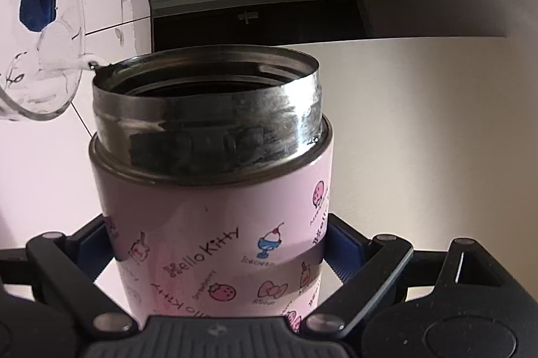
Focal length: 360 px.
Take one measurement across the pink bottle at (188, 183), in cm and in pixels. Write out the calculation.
Physical size ≈ 6.2 cm
Edges: (97, 181), (328, 188)
Size in the image = √((328 - 97)² + (188 - 181)²) = 231 px
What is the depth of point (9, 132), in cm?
22.3
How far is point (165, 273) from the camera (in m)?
0.089
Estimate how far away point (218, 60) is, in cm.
11.3
